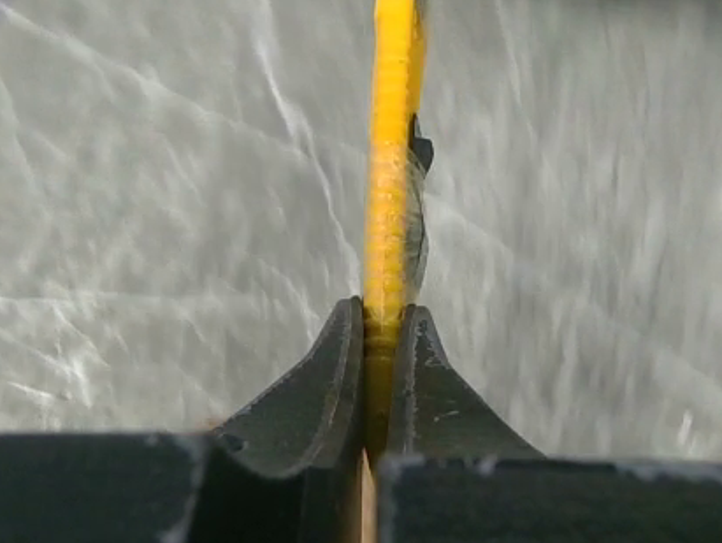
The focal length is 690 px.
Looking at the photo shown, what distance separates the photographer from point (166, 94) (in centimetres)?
52.0

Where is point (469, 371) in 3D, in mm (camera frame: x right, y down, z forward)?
(67, 61, 422)

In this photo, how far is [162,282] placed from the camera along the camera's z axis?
470mm

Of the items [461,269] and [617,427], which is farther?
[461,269]

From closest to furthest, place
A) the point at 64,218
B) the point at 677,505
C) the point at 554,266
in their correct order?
the point at 677,505 < the point at 554,266 < the point at 64,218

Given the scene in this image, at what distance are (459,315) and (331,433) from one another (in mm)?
358

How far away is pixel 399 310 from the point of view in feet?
0.460

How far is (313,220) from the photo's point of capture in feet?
1.540

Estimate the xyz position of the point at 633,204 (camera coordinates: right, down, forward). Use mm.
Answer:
(181, -44, 441)

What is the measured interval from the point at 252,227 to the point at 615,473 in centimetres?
45.2

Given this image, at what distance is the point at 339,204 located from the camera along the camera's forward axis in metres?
0.471

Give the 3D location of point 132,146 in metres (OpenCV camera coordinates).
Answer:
(-0.164, -0.091, 0.508)

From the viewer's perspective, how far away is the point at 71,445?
1.44 inches

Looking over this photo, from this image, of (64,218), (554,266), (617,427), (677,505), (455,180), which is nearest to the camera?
(677,505)

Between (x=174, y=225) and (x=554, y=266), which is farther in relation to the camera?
(x=174, y=225)

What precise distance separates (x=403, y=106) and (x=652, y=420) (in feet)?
1.049

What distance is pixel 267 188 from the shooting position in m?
0.482

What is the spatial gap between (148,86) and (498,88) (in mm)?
261

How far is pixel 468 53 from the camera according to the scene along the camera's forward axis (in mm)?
496

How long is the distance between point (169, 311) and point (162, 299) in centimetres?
1.0

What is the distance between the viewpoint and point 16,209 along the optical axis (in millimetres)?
504

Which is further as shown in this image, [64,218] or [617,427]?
[64,218]

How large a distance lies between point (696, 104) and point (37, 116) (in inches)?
18.94
